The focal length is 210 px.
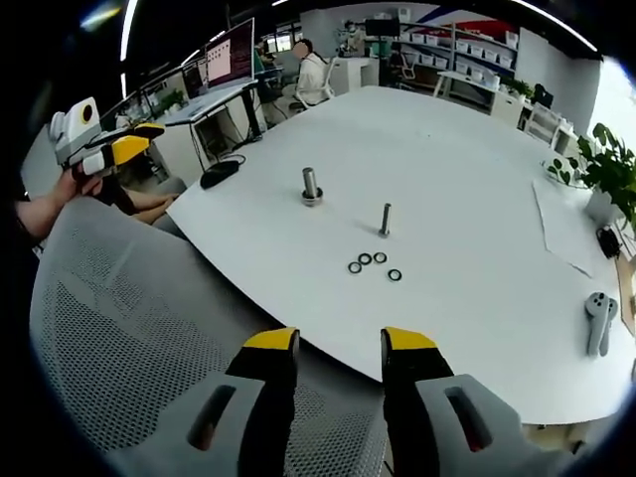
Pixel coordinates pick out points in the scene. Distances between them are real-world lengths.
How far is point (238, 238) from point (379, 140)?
16.38 inches

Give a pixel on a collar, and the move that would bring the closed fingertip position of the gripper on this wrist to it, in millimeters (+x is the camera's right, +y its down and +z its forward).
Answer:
(312,198), offset (-35, -126, 228)

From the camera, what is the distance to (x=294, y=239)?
1.062ft

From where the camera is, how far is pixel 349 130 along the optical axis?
1.793 ft

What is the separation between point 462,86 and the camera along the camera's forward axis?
8.954ft

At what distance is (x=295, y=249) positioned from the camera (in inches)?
12.29

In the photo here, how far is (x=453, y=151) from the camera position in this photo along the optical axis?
440 millimetres

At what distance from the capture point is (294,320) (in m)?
0.25

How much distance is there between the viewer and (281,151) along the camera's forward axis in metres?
0.51

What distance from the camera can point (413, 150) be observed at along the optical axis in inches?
17.66

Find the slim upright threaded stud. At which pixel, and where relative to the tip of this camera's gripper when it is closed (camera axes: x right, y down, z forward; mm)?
(386,218), offset (71, -84, 151)

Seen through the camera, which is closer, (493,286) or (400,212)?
(493,286)

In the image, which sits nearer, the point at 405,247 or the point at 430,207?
the point at 405,247

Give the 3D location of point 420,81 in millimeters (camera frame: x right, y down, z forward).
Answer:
(2044, -3400, 3224)

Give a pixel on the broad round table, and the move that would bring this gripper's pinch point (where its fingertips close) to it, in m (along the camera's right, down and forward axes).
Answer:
(467,169), offset (0.320, -0.219, 0.262)

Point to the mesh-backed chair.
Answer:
(129, 338)

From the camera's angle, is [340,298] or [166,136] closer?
[340,298]

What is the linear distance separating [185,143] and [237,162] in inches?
61.28

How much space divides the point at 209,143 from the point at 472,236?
8.693ft

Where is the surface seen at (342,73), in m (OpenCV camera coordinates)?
(0.292, -2.998, 2.891)

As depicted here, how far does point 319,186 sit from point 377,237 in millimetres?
160
